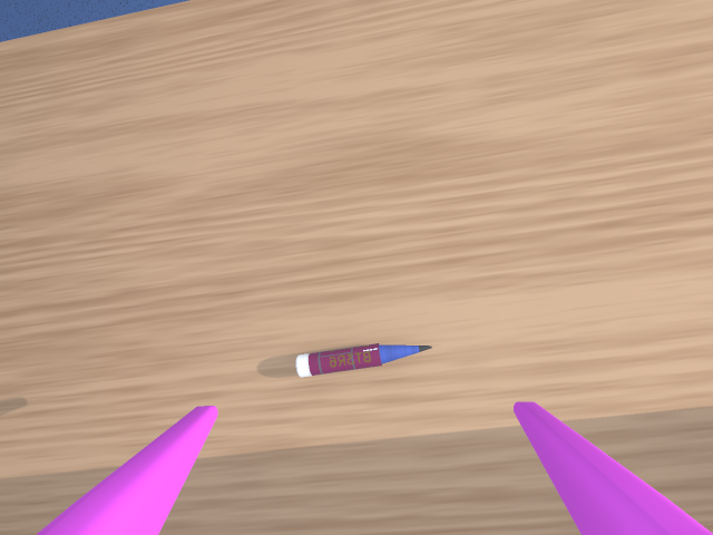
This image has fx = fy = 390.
Please verify whether the lens is less than 100 millimetres from the point at x=262, y=168. (Y/N) Answer: N
What's the distance to the point at x=487, y=278 from the camera position in mm? Roughly is fine. Answer: about 250 millimetres
For this image, determine the depth of the point at x=66, y=207. Use mm. Roughly is fine. Answer: about 291 millimetres
What's the distance from my viewpoint to the point at x=274, y=295 in mm? Roughly is fine. Answer: about 265 millimetres
Any idea how far the marker at x=352, y=358 is from the point at x=311, y=112 in mm? Roughly is fine. Answer: about 172 millimetres
Depth of the marker at x=352, y=358 from the viewer in mm? Roughly is fine. Answer: about 240 millimetres
Estimate depth: the point at x=311, y=112. Use mm. Roughly is fine. Answer: about 277 millimetres
